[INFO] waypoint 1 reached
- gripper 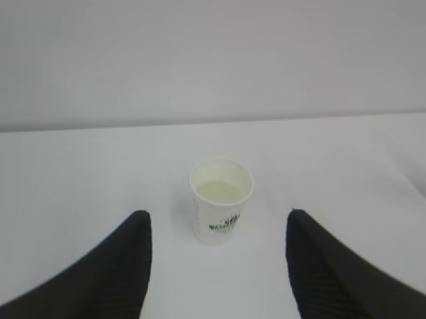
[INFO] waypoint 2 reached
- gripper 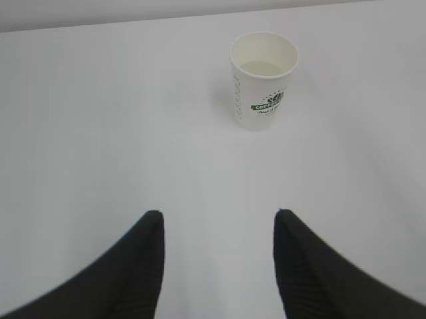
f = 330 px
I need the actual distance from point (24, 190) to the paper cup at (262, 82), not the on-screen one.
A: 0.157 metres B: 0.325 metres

B

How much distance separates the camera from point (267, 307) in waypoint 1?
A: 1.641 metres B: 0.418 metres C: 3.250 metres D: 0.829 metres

B

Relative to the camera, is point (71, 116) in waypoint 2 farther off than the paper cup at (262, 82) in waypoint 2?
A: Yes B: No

A

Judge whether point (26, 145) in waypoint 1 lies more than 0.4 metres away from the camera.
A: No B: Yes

B

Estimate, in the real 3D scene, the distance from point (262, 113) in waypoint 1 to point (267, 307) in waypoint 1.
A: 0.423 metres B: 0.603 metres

A

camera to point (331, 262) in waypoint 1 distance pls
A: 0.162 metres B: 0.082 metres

B

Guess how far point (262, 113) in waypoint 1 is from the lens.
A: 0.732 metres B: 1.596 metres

A

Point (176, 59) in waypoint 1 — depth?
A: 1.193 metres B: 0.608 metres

B

